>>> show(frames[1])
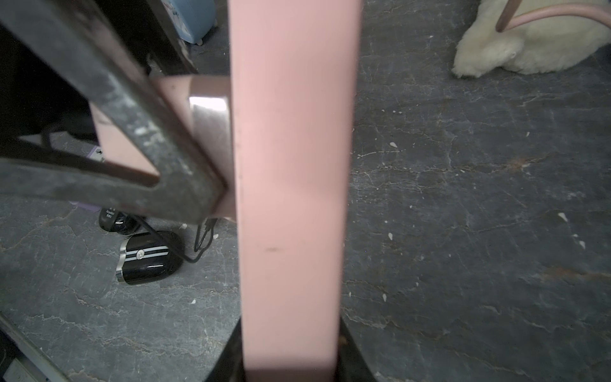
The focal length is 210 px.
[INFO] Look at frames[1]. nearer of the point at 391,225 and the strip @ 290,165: The strip @ 290,165
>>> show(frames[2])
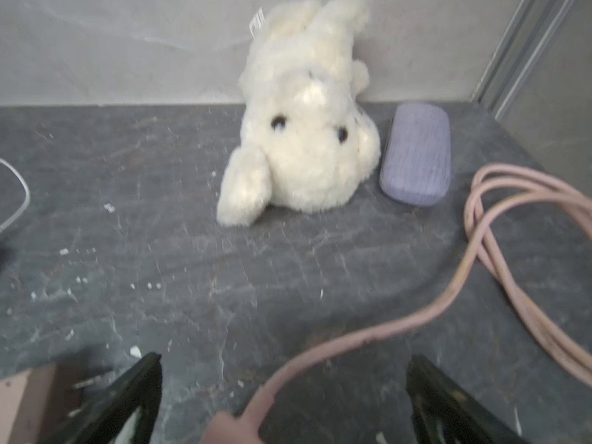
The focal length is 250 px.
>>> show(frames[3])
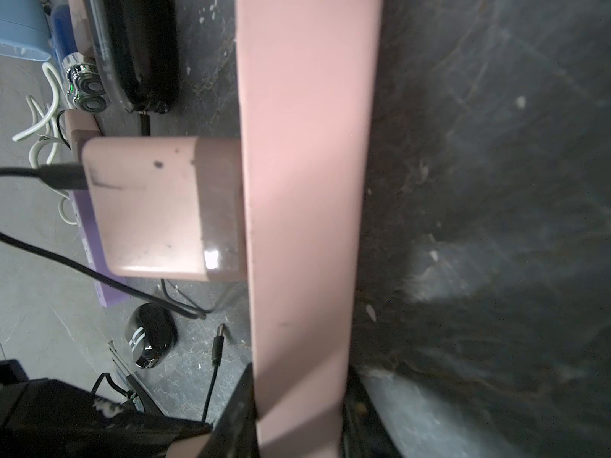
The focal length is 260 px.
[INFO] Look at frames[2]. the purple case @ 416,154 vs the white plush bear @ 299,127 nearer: The white plush bear
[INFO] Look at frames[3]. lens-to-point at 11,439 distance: 0.113 m
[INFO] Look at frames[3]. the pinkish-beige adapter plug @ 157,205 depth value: 0.067 m
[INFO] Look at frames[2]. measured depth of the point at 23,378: 0.136 m
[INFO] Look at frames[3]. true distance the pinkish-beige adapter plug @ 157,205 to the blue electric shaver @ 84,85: 0.231 m
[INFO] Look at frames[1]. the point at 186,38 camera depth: 0.411 m
